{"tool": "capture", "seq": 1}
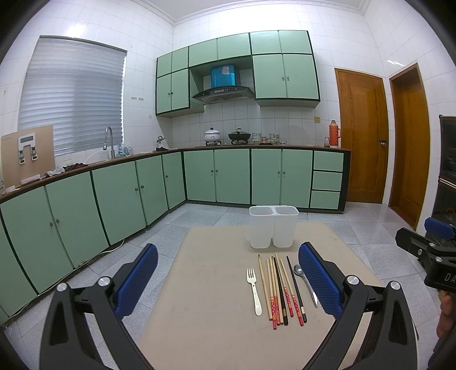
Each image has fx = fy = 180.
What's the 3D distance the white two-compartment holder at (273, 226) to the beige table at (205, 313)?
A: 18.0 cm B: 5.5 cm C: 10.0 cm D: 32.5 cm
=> D
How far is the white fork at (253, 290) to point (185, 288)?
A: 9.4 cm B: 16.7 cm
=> B
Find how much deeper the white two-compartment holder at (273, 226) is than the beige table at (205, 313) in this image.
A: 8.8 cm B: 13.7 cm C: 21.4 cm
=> C
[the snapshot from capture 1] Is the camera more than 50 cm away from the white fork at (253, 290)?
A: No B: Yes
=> A
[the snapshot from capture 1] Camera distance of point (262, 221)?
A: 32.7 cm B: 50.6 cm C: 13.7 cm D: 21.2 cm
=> B
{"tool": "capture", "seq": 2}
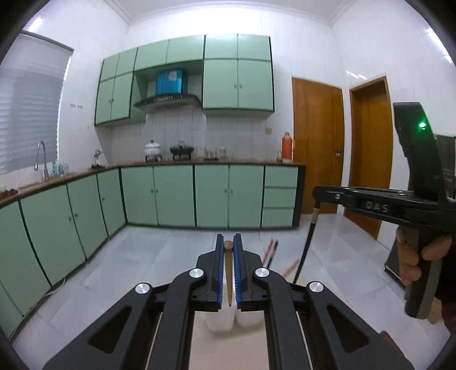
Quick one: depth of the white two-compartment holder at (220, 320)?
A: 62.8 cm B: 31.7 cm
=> B
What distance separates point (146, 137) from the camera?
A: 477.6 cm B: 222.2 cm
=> B
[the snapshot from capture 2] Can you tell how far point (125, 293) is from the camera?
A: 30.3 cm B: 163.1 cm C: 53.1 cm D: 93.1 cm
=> D
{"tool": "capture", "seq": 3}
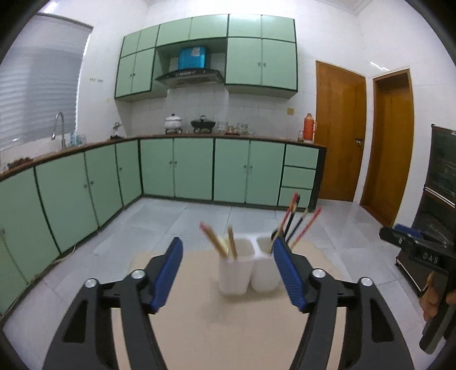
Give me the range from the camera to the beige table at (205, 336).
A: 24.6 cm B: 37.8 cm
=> A
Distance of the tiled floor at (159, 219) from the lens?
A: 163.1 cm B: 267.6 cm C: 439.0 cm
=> A
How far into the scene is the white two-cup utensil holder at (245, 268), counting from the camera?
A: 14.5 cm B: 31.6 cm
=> B
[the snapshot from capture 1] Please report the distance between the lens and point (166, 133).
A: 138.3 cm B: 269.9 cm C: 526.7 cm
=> B
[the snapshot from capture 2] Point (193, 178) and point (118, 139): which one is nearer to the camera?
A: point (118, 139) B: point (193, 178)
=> B
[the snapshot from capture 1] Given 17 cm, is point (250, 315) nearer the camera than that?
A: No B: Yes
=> A
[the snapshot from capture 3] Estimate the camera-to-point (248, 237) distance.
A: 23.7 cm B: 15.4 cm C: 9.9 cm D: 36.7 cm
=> D
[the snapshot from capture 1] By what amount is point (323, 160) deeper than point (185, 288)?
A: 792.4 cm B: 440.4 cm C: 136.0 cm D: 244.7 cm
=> C
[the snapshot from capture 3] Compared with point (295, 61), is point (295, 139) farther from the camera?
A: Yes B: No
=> A
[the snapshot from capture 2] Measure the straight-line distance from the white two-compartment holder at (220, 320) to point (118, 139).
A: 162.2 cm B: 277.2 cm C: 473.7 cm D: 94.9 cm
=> B
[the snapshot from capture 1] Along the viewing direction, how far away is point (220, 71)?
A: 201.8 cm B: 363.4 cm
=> A
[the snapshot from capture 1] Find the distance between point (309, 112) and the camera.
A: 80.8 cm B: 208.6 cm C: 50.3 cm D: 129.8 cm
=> B
